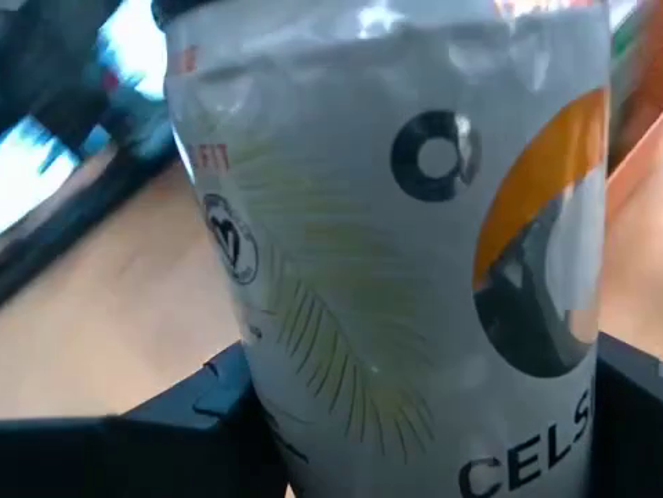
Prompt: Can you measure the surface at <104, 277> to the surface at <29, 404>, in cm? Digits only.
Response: 14.6

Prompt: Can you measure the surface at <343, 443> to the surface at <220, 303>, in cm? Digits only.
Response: 38.8

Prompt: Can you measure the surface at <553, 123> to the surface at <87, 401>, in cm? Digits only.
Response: 48.0

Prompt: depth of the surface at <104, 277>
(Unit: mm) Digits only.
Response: 544

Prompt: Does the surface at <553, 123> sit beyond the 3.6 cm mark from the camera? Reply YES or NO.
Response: YES

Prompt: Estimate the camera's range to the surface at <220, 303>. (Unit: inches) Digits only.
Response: 17.2

